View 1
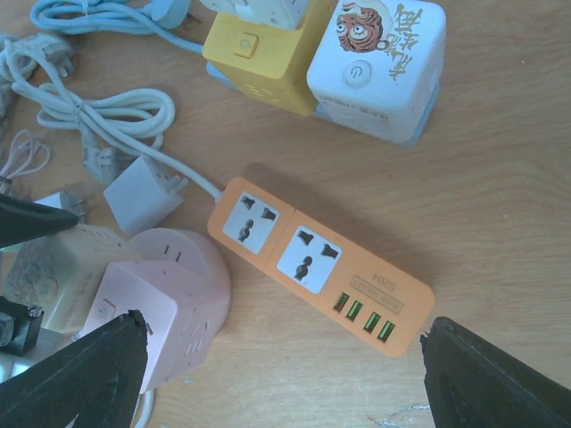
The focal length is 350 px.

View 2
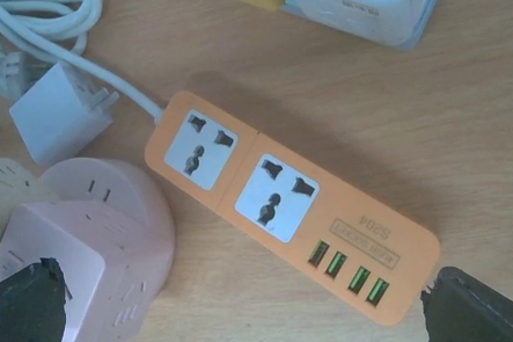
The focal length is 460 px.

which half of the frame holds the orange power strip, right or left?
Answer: Right.
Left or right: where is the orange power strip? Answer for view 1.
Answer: Right.
